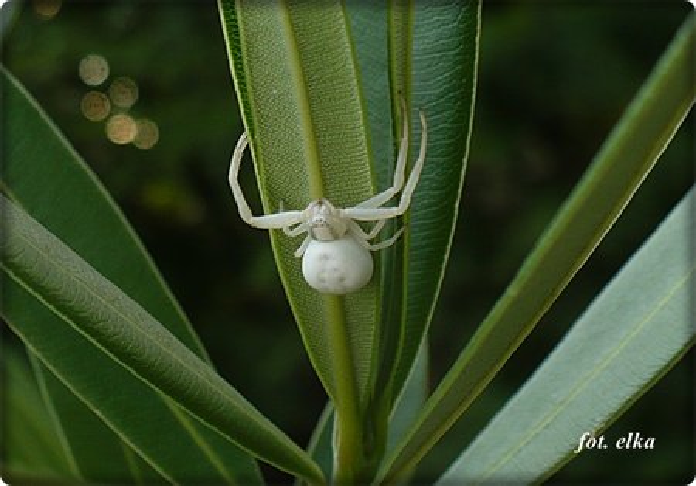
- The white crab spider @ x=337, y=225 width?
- 2.1 centimetres.
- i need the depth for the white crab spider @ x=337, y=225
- 18.3 centimetres.
